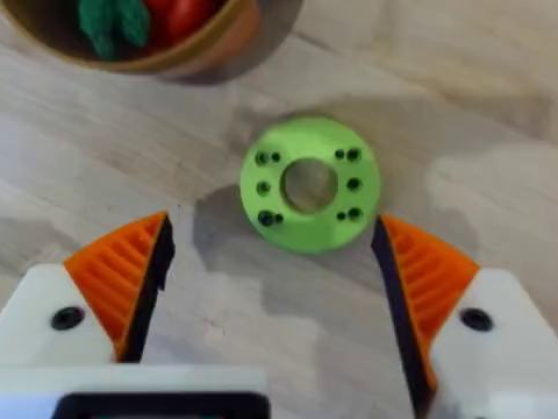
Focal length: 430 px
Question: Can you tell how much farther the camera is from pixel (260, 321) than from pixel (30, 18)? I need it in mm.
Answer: around 106 mm

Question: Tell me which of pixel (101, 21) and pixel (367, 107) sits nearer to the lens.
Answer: pixel (101, 21)

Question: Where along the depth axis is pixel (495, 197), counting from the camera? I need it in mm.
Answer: around 285 mm

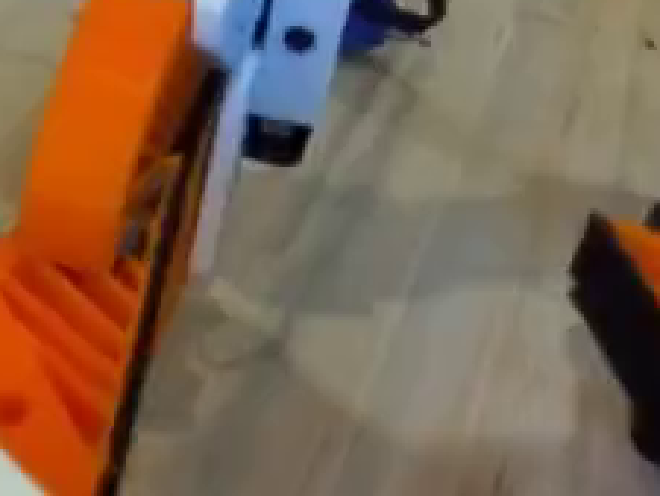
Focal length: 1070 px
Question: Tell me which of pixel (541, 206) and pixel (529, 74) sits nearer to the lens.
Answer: pixel (541, 206)

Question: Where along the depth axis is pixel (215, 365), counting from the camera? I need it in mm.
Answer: around 408 mm

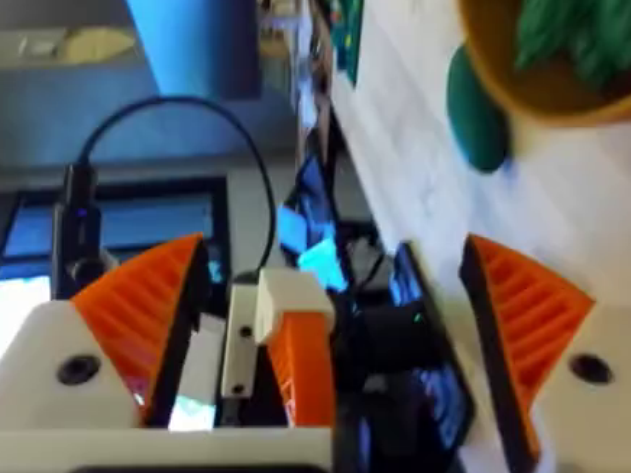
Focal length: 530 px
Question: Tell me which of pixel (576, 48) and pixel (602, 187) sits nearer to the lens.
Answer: pixel (576, 48)

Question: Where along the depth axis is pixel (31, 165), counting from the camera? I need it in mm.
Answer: around 3642 mm

